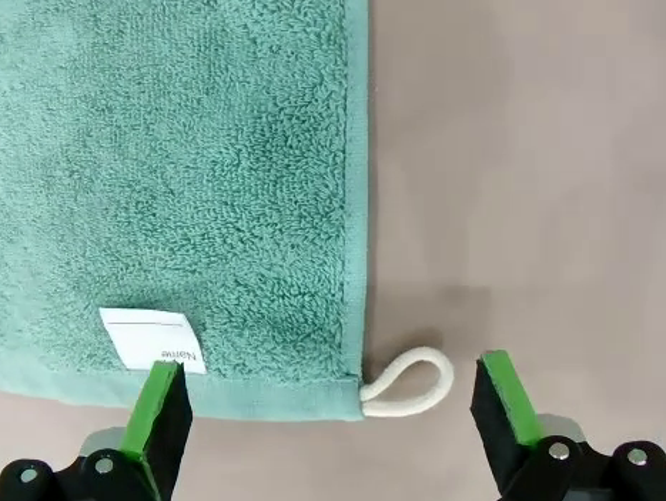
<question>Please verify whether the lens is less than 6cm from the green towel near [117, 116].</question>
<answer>No.</answer>
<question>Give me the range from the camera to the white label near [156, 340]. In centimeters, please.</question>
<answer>17.2</answer>
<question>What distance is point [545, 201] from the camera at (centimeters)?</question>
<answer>14.9</answer>
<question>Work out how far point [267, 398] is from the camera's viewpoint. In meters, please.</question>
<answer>0.177</answer>
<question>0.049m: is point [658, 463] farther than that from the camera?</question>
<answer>Yes.</answer>
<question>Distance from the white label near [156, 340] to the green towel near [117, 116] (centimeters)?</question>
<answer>7.7</answer>
